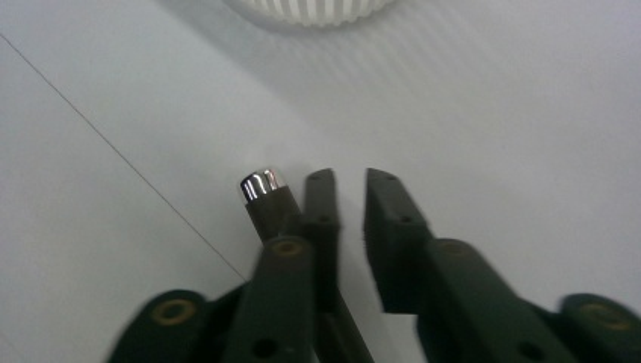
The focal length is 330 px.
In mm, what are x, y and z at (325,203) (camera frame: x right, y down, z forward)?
(2, 6, 86)

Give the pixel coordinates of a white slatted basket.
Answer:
(313, 11)

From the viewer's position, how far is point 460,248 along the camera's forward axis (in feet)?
0.237

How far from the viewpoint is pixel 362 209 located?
142 mm

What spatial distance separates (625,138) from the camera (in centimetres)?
13.9

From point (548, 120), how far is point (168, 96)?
0.564 feet

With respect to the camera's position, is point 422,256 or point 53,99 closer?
point 422,256

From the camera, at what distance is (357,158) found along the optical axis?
145 millimetres

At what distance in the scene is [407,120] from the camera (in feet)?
0.478

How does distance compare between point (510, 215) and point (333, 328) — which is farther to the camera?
point (510, 215)

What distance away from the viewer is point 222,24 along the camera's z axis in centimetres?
15.8

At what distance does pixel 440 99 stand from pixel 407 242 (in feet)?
0.307

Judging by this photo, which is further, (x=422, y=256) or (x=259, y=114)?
(x=259, y=114)

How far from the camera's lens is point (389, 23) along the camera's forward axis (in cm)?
15.2

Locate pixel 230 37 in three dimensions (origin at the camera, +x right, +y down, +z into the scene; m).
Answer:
(-0.043, -0.069, 0.157)

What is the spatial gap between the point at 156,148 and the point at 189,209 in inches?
1.30

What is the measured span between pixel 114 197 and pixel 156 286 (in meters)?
0.046

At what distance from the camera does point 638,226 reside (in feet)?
0.439
